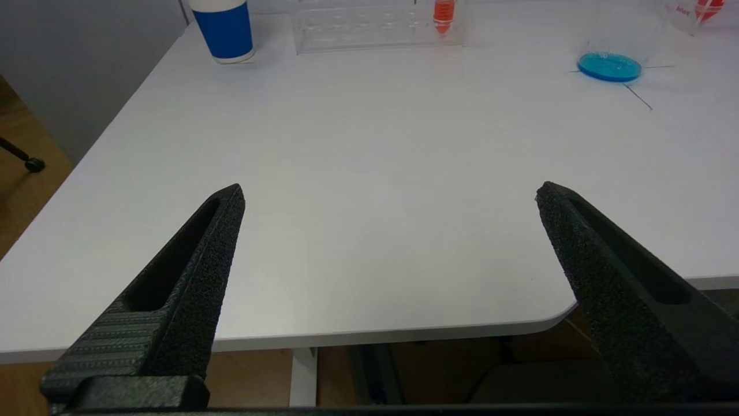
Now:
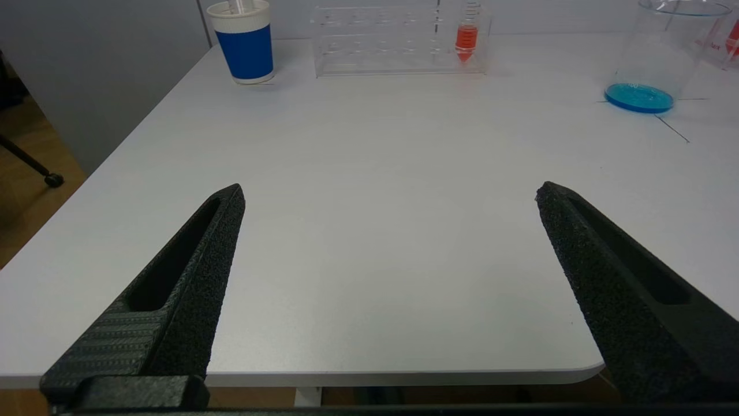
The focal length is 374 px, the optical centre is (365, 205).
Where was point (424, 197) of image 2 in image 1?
[404, 171]
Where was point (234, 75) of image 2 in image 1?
[214, 55]
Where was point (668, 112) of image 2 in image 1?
[636, 80]
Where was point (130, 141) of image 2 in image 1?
[115, 126]
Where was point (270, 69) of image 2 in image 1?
[250, 47]
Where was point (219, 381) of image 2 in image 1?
[223, 346]
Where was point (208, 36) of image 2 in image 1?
[184, 13]
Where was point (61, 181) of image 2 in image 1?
[42, 166]
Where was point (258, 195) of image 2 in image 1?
[246, 175]
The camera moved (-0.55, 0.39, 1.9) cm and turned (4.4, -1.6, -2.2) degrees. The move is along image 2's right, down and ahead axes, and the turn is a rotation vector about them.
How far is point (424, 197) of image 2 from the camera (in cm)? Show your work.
Same point in image 1: (404, 171)
Lens distortion: small
With the camera's turn undone = (404, 171) rotated by (-4.4, 1.6, 2.2) degrees = (415, 201)
Parallax in x = 415 - 424 = -9 px, too small to triangulate
Estimated depth ≈ 31.9 cm
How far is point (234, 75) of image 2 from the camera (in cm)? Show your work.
Same point in image 1: (214, 55)
Lens distortion: small
With the camera's turn undone = (214, 55) rotated by (-4.4, 1.6, 2.2) degrees = (235, 84)
Parallax in y = 84 - 75 = 9 px, too small to triangulate
Estimated depth ≈ 51.0 cm
